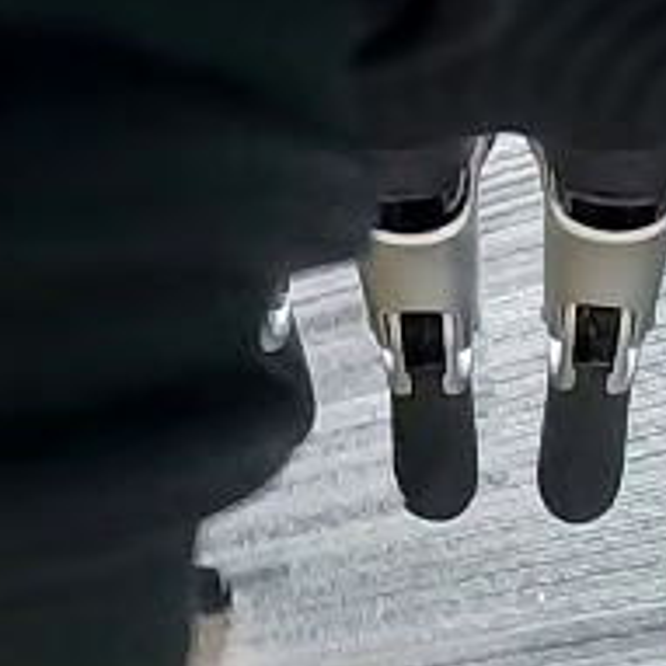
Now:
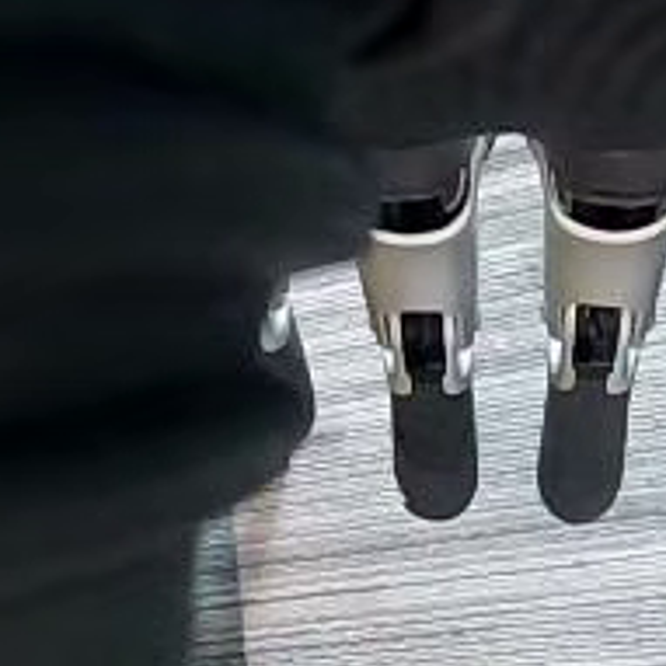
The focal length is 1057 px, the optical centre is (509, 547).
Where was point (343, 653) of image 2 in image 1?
out of view
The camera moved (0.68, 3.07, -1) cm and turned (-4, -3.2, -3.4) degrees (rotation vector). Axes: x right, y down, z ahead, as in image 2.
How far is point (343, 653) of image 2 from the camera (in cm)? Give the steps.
In image 1: out of view, so can't triangulate
Estimated depth ~ 63.2 cm
